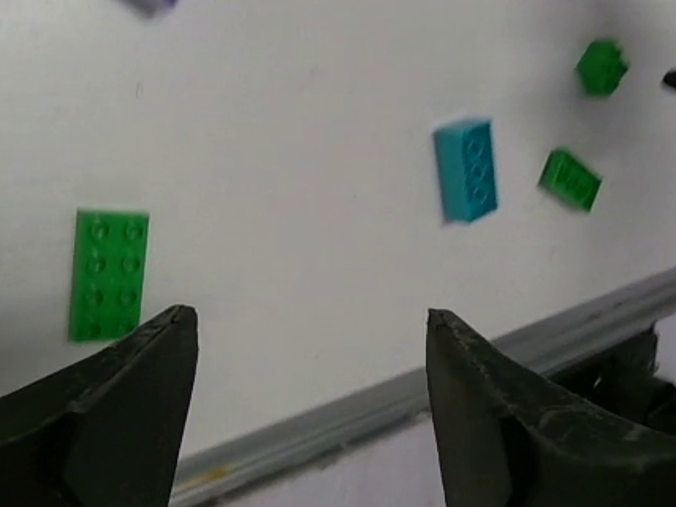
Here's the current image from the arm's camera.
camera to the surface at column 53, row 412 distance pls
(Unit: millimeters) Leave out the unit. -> 83
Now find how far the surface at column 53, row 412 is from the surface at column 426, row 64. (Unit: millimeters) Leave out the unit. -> 354
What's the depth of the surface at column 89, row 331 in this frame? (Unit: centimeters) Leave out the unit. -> 29.5
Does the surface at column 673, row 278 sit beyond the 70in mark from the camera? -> No
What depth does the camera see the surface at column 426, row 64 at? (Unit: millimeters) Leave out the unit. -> 393
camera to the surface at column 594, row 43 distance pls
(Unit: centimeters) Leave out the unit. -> 48.8
